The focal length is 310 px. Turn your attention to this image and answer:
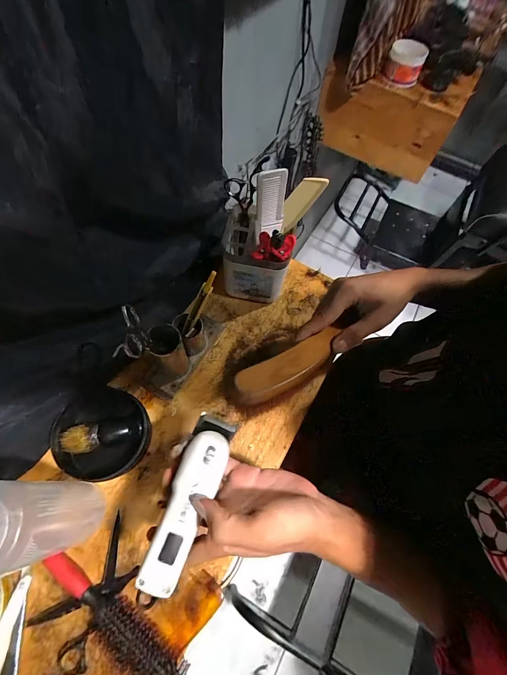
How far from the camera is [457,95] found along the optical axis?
2.573 feet

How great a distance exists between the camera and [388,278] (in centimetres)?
33.7

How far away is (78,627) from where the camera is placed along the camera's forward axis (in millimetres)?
297

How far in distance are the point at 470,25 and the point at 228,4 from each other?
102.5 cm

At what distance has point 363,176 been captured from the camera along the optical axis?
5.522 feet

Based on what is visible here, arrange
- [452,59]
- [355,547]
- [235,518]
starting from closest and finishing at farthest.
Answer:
1. [235,518]
2. [355,547]
3. [452,59]

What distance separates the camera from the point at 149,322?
1.336 feet

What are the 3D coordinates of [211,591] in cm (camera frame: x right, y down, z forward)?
(-4.4, 26.4, 31.5)

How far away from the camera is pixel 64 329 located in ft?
0.924

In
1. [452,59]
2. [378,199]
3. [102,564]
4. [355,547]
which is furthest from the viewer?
[378,199]

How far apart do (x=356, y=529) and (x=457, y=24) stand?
1439mm

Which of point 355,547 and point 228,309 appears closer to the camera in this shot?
point 355,547

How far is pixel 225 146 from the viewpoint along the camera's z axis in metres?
0.883

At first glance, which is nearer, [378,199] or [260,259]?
[260,259]

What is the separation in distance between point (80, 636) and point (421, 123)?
1.146 meters

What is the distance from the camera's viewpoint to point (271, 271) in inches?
15.60

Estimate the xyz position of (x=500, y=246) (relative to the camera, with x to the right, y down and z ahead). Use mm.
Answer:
(912, -336, 1146)

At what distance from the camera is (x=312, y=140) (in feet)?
2.850

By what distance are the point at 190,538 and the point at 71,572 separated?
0.578ft

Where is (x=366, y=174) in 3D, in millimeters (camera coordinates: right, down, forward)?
(615, -885, 1696)

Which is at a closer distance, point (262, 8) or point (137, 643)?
point (137, 643)

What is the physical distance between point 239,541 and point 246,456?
16.9 cm

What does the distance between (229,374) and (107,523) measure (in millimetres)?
219
